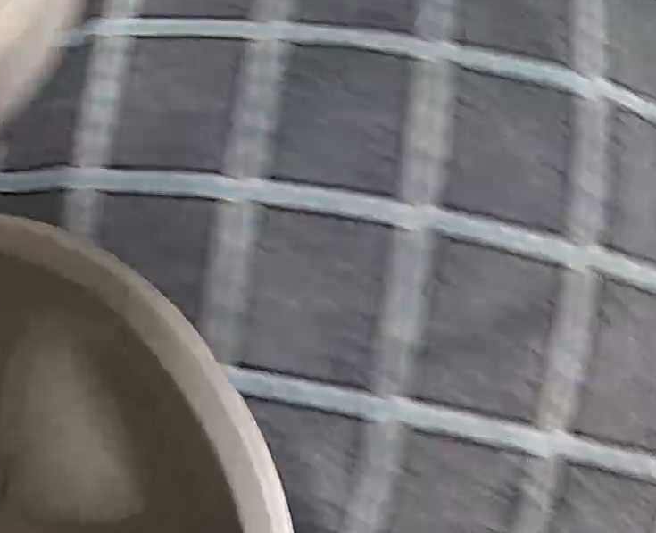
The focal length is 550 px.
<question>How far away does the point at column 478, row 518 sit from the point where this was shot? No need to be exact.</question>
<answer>Close to 14 centimetres.</answer>
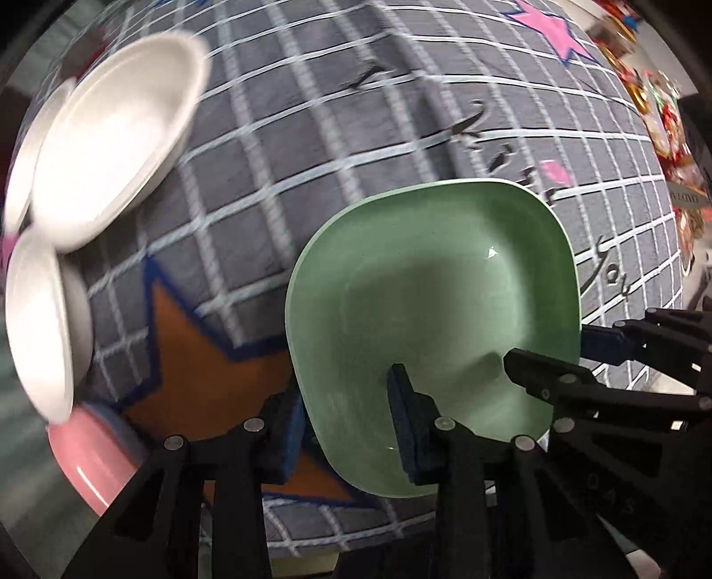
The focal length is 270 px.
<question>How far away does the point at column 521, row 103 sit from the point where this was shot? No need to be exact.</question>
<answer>Close to 21 centimetres.</answer>
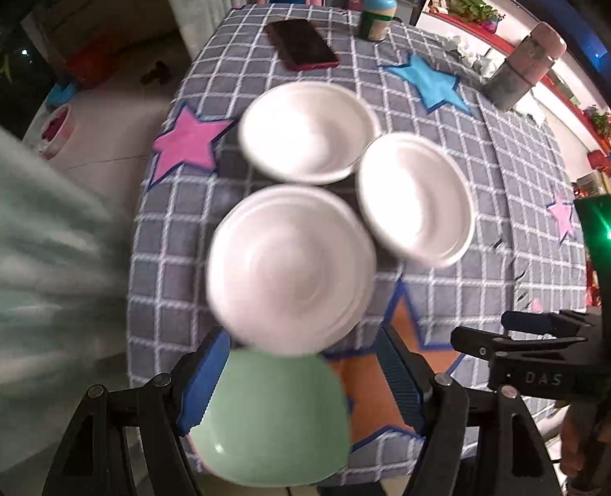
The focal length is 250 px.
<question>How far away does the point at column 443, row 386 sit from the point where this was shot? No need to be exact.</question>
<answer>Close to 7 centimetres.</answer>
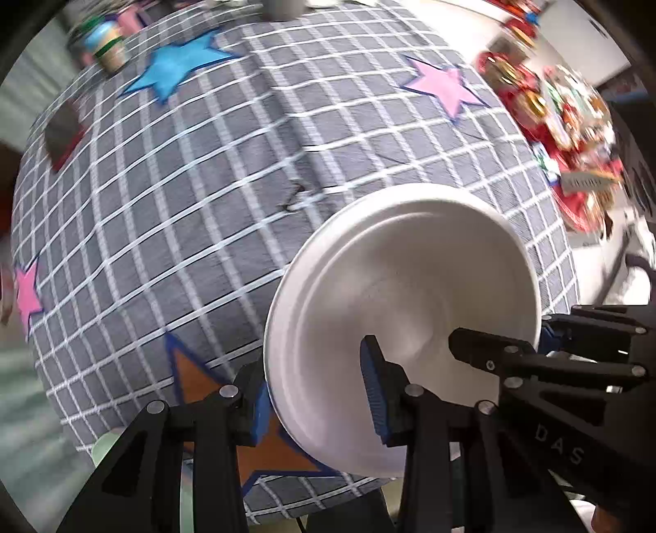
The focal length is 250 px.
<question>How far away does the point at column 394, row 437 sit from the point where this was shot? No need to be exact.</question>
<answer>Close to 7 centimetres.</answer>
